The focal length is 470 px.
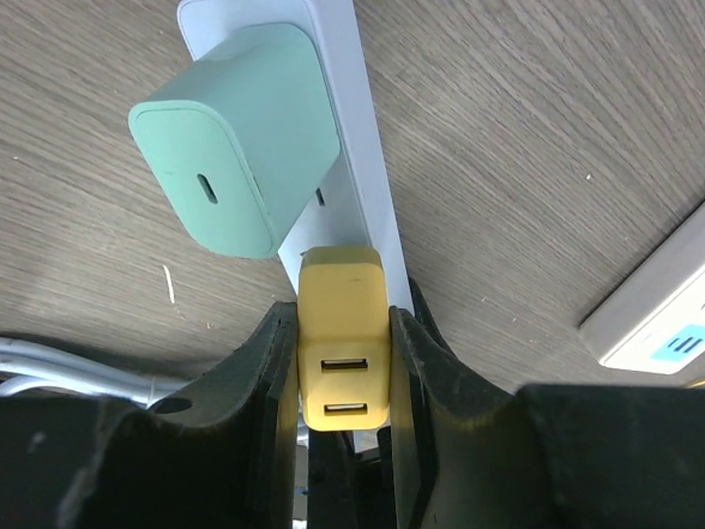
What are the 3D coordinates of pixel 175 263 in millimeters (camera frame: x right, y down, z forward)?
(-79, -1, 209)

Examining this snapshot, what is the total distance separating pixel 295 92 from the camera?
0.113 metres

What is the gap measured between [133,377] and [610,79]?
26.3 centimetres

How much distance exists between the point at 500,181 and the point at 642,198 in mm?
87

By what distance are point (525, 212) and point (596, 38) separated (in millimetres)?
82

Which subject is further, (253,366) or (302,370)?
(302,370)

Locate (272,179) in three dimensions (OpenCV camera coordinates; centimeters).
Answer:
(-1.8, -1.9, 10.5)

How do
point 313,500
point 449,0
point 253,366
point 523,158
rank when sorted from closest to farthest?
point 253,366, point 449,0, point 313,500, point 523,158

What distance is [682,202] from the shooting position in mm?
250

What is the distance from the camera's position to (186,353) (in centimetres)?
25.1

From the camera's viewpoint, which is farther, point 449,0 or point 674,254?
point 674,254

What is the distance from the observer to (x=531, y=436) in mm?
35

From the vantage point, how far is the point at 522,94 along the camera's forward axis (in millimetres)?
187

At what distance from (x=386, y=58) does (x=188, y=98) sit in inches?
3.86

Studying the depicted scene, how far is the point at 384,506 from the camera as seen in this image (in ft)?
0.654

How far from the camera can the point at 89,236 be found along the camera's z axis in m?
0.191

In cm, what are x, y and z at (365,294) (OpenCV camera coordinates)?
(0.3, 0.8, 13.0)

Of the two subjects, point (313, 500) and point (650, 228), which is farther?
point (650, 228)

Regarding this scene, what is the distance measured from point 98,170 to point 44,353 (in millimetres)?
103

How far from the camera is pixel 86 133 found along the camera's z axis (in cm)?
16.3

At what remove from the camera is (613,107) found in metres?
0.200

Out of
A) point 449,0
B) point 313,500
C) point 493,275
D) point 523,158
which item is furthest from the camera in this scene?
point 493,275

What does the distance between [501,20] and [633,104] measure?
0.080 metres
